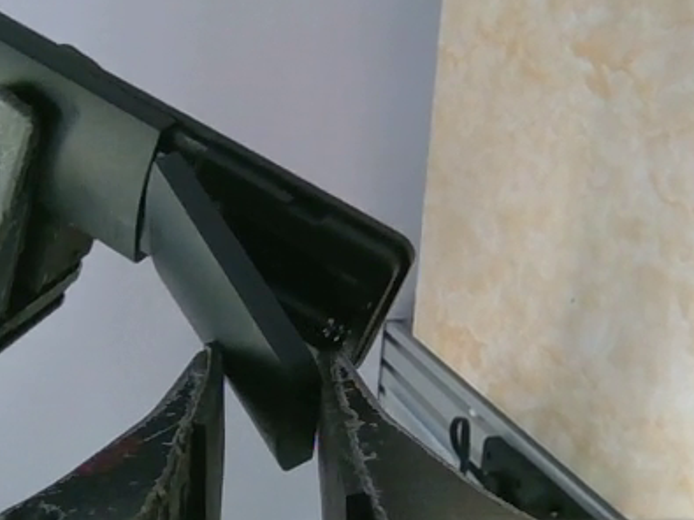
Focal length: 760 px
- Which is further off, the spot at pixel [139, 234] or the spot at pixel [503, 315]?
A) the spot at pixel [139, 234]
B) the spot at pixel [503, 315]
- B) the spot at pixel [503, 315]
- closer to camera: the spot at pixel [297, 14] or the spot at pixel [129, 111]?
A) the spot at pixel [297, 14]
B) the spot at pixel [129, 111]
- B) the spot at pixel [129, 111]
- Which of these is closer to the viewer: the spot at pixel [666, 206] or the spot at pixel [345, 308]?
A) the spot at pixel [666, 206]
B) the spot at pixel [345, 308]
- B) the spot at pixel [345, 308]
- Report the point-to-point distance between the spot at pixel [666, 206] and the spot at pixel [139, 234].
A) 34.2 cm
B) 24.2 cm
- A) 34.2 cm
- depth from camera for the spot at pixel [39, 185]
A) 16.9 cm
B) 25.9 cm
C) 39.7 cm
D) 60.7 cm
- A) 16.9 cm
